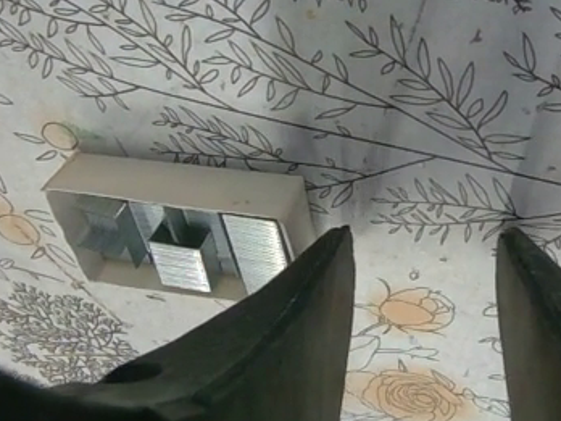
From where this photo was taken, how far away is pixel (249, 139)? In centimetres, please. Just the number.
=> 15.0
need distance pixel (229, 166) to pixel (416, 415)
In centimetres, please. Just the number.
=> 9.8
Which is closer to the camera if you compare pixel (416, 415) and pixel (229, 166)?
=> pixel (229, 166)
How far into the scene is pixel (113, 136), counting from the camera? In centimetres, please. Just the number.
=> 16.2
Check whether the distance from the camera to pixel (403, 265) exceeds 8 cm.
=> yes
